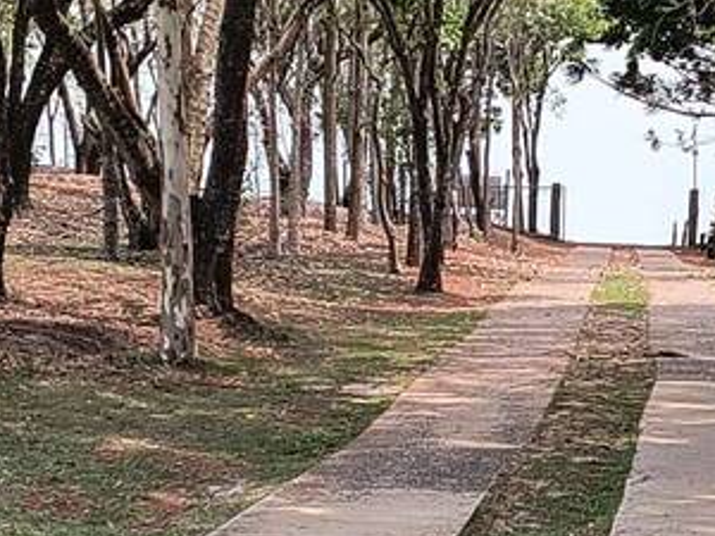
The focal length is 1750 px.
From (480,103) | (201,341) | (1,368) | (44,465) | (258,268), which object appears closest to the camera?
(44,465)

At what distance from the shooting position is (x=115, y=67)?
59.9ft

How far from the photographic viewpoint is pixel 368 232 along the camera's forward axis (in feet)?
123

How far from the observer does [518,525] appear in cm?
805

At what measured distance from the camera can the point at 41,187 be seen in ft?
110

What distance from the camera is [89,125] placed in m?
25.4

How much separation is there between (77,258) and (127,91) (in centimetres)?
350

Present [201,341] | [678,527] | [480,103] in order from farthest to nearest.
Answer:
[480,103] > [201,341] > [678,527]

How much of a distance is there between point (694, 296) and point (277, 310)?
24.4 feet

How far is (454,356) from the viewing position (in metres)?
15.9

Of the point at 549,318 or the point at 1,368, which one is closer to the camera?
the point at 1,368

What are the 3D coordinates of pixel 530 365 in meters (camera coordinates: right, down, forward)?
(1.49, 0.84, 15.01)

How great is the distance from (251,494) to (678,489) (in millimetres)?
2162

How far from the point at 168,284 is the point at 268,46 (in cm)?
1331

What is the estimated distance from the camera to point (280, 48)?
21723 mm

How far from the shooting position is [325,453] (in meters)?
10.2

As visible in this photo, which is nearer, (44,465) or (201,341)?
(44,465)

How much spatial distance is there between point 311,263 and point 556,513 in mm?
17736

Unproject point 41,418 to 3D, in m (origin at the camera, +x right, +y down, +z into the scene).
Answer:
(-1.94, 0.93, 10.92)

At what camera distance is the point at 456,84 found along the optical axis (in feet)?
80.5

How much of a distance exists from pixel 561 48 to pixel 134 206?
21.3 meters

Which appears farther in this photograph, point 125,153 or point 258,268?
point 258,268

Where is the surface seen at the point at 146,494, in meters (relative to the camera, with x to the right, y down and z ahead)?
(-1.06, 1.14, 8.88)
